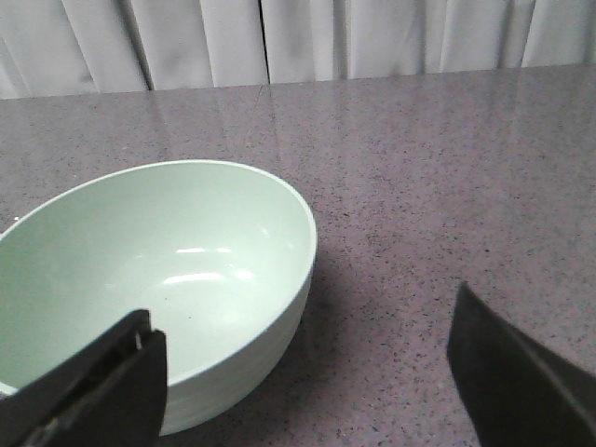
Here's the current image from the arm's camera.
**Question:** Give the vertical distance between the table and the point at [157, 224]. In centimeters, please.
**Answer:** 5.5

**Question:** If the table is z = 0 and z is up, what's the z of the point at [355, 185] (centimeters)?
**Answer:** 0.0

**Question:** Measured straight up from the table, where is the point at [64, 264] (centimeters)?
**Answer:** 6.0

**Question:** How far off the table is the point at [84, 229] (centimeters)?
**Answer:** 7.2

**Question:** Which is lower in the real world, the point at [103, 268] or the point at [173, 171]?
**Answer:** point at [103, 268]

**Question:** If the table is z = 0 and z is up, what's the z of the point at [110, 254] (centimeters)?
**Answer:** 4.7

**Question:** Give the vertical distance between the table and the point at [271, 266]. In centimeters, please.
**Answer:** 3.8

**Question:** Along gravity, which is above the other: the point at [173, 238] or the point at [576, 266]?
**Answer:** point at [173, 238]

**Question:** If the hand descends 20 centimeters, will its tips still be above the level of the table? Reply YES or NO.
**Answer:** NO

